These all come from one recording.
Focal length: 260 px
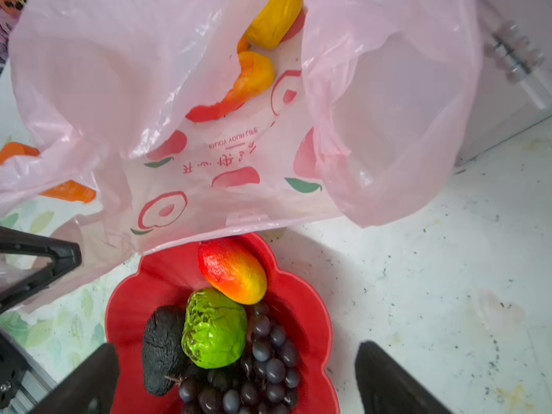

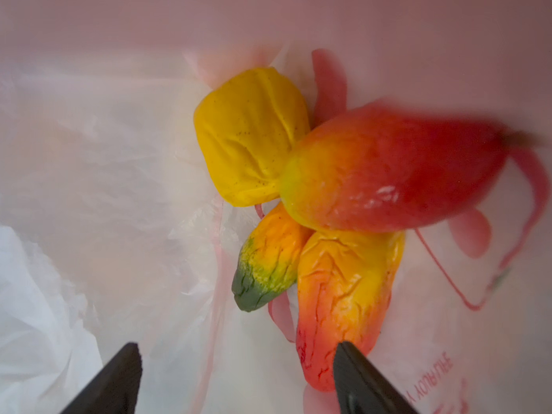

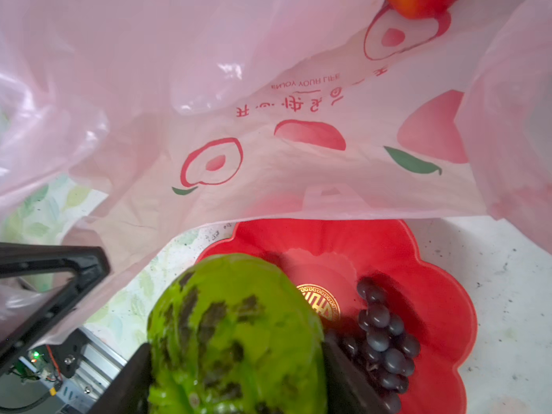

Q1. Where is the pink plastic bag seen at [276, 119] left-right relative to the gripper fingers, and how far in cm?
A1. right: 4.5 cm

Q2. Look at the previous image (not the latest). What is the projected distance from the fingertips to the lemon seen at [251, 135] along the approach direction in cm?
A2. 8.2 cm

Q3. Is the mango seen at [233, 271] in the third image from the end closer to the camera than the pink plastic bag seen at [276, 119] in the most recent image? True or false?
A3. true

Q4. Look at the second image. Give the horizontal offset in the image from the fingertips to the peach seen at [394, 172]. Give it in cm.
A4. right: 6.1 cm

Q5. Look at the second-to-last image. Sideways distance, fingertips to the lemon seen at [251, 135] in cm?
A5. right: 1.0 cm

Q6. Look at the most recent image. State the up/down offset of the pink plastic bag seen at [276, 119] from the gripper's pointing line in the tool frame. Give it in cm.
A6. up: 3.7 cm

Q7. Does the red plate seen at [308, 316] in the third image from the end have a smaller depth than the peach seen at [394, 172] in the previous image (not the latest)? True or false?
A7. false

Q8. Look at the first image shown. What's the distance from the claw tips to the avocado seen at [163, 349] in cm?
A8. 21.8 cm

